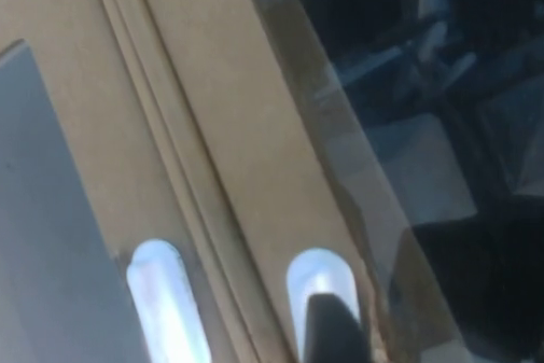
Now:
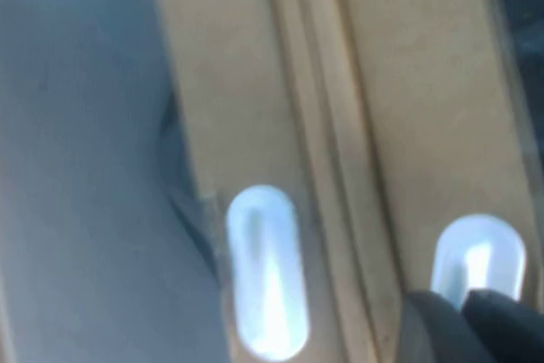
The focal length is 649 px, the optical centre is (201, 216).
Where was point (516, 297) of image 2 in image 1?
[344, 298]
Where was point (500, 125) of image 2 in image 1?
[306, 163]
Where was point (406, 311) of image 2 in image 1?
on the gripper
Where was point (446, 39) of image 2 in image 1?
[254, 103]
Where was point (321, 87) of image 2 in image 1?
[174, 156]
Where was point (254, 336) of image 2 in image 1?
out of view
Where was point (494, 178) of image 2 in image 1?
[310, 205]
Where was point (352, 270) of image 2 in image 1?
[226, 297]
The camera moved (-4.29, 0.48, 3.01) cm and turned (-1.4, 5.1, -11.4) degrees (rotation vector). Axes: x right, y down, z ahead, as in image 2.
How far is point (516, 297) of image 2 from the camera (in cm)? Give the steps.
Match in image 1: (344, 298)
Lens distortion: small
Corrected for the turn = (344, 298) rotated by (1.4, -5.1, 11.4) degrees = (267, 301)
Shift in x = 267 − 516 = -249 px
Pixels from centre = 267 − 201 = 66 px
Depth = (focal length × move right − pixels from centre × move ahead) / shift = (649 × (-4.29) − 66 × 3.01) / (-249) = (-2784.21 − 198.66) / (-249) = -2982.87 / (-249) = 12.0 cm
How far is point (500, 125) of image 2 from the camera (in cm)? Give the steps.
Match in image 1: (306, 163)
Lens distortion: small
Corrected for the turn = (306, 163) rotated by (1.4, -5.1, 11.4) degrees = (258, 164)
Shift in x = 258 − 500 = -242 px
Pixels from centre = 258 − 201 = 57 px
Depth = (focal length × move right − pixels from centre × move ahead) / shift = (649 × (-4.29) − 57 × 3.01) / (-242) = (-2784.21 − 171.57) / (-242) = -2955.78 / (-242) = 12.2 cm
